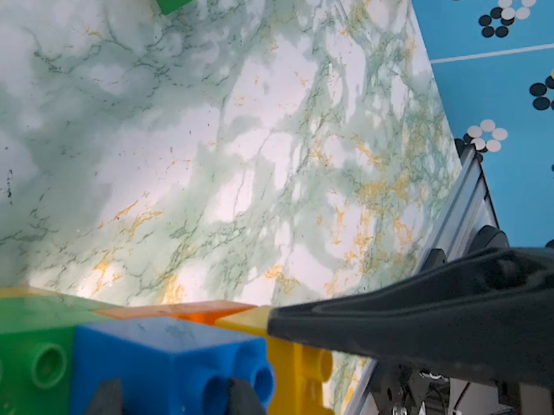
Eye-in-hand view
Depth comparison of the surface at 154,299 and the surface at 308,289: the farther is the surface at 308,289.
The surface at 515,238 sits 77cm from the camera.
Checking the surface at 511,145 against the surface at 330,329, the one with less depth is the surface at 330,329.
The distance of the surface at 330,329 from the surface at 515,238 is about 71cm.
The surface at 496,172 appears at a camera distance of 73cm.
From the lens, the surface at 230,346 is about 10cm away.
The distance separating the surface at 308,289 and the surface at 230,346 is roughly 28cm.
